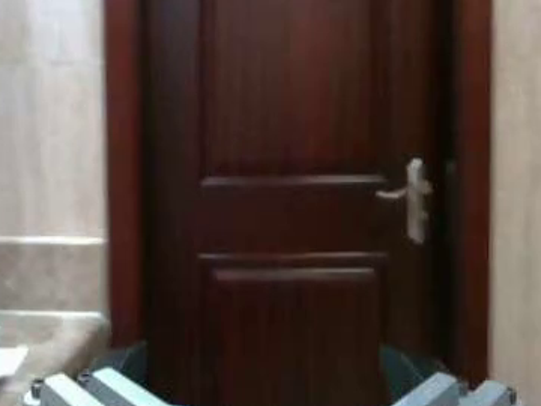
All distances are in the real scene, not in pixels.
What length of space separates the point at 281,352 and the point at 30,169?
2.112 feet

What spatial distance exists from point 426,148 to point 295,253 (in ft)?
1.16

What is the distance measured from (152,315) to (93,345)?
0.19 meters

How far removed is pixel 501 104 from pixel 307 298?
52.7 cm

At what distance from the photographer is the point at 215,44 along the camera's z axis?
112.4cm

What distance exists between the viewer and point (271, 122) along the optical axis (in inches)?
44.78

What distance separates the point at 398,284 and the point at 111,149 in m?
0.69

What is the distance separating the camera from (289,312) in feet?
3.79

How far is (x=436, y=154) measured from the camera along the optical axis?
1140mm

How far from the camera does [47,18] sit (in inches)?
39.89

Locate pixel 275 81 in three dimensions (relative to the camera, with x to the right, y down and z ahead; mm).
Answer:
(8, -212, 1135)

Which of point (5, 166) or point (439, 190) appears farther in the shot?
point (439, 190)

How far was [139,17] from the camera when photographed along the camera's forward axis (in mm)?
1023

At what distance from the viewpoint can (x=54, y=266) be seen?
1004 mm

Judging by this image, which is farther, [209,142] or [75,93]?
[209,142]

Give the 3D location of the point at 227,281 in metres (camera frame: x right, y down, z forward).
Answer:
(-0.104, 0.138, 1.144)

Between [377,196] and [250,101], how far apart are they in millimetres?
340

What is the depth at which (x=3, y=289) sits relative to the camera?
997 millimetres

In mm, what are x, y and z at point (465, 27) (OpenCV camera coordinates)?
(405, -277, 1047)

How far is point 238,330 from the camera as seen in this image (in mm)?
1151

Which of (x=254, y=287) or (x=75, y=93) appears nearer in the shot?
(x=75, y=93)
